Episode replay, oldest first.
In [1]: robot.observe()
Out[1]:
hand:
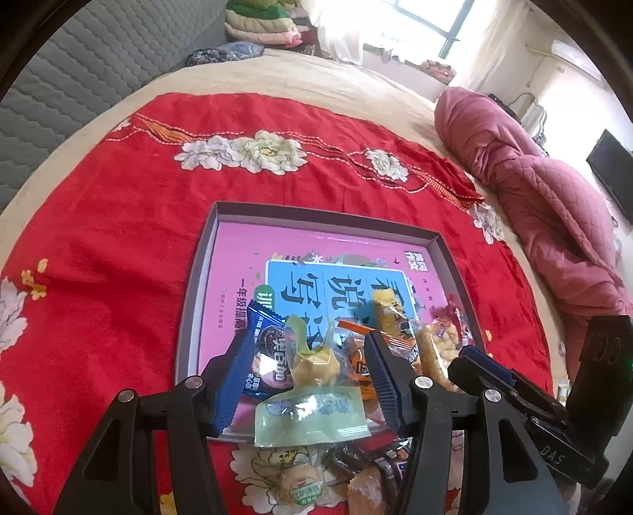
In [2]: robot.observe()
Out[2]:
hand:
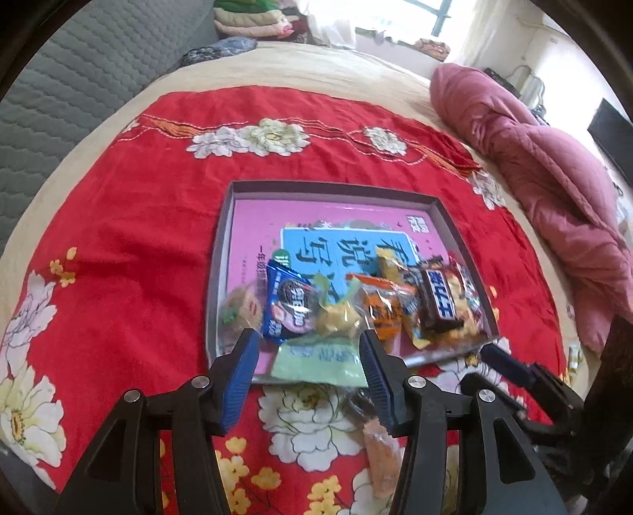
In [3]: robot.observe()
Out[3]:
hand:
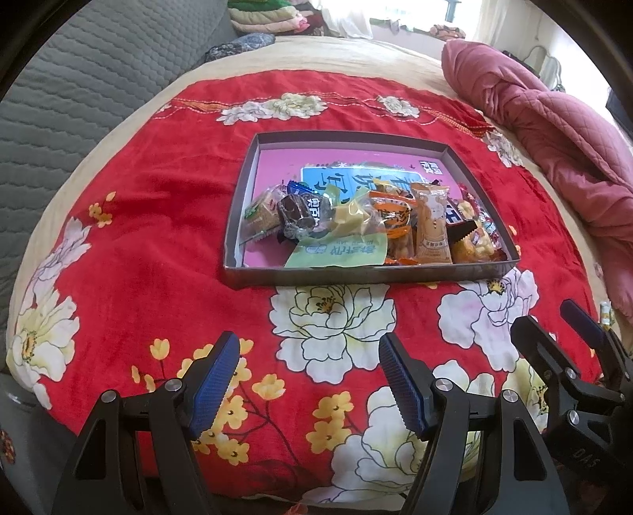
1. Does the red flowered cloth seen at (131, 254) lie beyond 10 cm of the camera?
yes
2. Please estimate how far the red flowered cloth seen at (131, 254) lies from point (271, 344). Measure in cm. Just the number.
18.2
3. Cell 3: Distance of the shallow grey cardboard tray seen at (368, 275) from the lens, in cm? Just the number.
19.6
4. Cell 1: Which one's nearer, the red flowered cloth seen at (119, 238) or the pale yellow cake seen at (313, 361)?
pale yellow cake
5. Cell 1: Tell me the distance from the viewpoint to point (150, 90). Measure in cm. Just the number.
42.9
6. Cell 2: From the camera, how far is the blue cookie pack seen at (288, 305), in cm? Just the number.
20.3
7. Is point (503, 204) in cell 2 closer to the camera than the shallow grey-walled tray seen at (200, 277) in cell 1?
no
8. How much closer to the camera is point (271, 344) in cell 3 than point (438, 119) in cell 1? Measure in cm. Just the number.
42.0
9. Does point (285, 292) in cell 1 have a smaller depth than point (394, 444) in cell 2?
no
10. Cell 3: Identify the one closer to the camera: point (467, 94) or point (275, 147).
point (275, 147)
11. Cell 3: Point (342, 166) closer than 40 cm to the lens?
yes
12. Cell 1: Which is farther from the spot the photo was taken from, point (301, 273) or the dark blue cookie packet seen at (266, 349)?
point (301, 273)
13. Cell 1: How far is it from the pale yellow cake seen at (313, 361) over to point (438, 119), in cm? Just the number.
82.6
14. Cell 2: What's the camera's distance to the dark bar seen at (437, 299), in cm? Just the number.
21.1
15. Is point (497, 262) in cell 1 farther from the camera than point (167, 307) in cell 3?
yes
